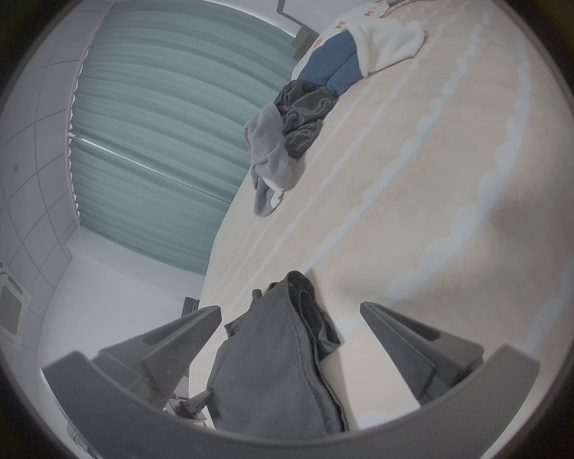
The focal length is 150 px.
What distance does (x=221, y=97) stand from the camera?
3.277 feet

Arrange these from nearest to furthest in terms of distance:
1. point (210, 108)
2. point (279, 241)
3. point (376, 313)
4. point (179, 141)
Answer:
point (376, 313), point (279, 241), point (210, 108), point (179, 141)

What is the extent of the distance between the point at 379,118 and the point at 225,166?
1.540 meters

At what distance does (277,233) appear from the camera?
0.885ft

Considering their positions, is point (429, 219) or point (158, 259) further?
point (158, 259)

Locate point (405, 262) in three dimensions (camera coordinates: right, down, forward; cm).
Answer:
(7.9, 2.2, 8.6)

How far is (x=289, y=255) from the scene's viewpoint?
8.35 inches

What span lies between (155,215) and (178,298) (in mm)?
1395

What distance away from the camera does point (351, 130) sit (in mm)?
184

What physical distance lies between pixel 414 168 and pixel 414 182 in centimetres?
1.3

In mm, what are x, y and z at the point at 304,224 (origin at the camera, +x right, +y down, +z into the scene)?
(24, -8, 208)

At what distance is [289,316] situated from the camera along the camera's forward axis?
131mm

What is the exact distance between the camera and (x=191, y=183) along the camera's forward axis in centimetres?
145.0

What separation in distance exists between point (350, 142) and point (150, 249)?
2.869 meters

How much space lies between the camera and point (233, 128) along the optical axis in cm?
119.7

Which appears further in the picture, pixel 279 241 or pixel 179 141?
pixel 179 141

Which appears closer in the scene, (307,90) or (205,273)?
(307,90)

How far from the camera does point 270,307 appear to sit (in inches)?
6.43

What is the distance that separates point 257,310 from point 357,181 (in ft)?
0.640

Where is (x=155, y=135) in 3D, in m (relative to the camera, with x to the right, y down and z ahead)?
(-1.247, -0.897, 1.047)

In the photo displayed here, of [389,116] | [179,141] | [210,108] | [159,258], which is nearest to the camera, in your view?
[389,116]

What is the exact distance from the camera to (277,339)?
0.133 metres

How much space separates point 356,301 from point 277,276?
0.130m
